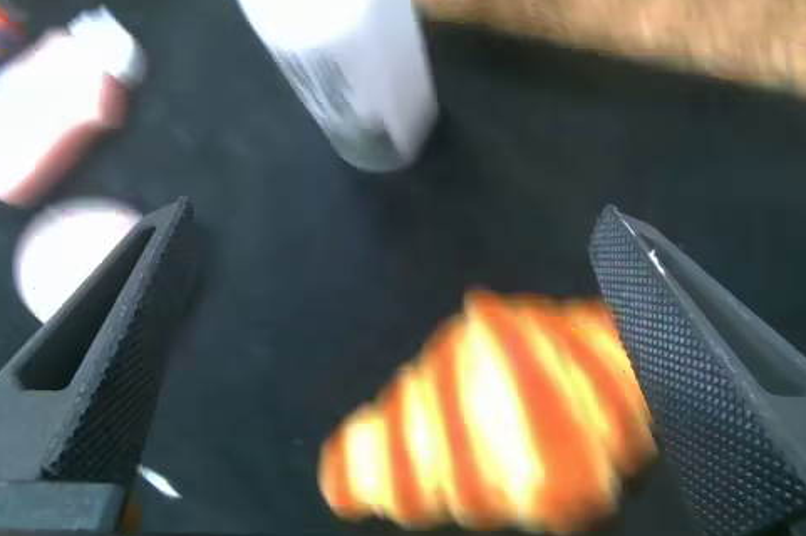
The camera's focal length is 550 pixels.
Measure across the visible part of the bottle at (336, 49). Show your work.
Real size ≈ 5.6 cm
Endpoints: (278, 63), (420, 30)
Size in the image = √((420 − 278)² + (63 − 30)²) = 146 px
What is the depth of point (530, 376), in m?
0.184
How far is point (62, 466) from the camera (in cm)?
6.9
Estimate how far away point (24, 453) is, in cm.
6.8
